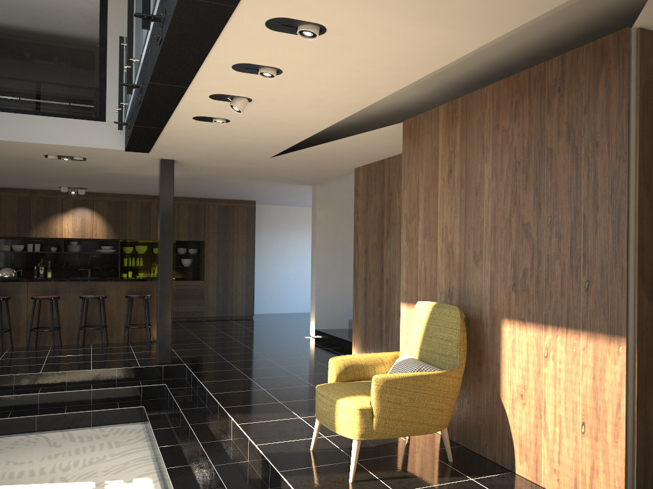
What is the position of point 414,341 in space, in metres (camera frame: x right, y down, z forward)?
(0.68, 0.69, 4.37)

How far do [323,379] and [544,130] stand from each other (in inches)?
159

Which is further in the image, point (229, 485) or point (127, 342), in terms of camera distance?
point (127, 342)

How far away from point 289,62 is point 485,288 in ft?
6.82

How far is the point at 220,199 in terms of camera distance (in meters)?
12.6

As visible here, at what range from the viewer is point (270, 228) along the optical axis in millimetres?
14004

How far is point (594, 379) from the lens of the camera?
3199 mm

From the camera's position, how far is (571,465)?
11.0 feet

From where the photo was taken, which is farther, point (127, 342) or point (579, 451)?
point (127, 342)

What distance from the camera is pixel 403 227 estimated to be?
16.9 ft

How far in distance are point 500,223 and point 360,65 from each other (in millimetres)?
1448

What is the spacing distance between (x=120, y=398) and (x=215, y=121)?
12.1 feet

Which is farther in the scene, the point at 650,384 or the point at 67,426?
the point at 67,426

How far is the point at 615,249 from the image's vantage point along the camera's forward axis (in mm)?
3083

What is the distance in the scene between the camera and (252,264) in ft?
42.4

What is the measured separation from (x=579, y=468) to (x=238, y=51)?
3.21m

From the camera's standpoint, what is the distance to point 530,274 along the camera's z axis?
3673mm

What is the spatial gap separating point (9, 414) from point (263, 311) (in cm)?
795

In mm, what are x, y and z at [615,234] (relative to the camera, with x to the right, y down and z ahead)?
(1576, -96, 3089)

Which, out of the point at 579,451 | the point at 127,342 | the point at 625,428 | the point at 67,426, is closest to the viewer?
the point at 625,428

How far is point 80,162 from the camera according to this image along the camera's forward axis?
25.5ft

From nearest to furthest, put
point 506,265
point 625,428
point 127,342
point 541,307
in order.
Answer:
point 625,428
point 541,307
point 506,265
point 127,342

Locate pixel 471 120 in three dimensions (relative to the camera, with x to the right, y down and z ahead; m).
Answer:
(1.10, -1.00, 4.27)
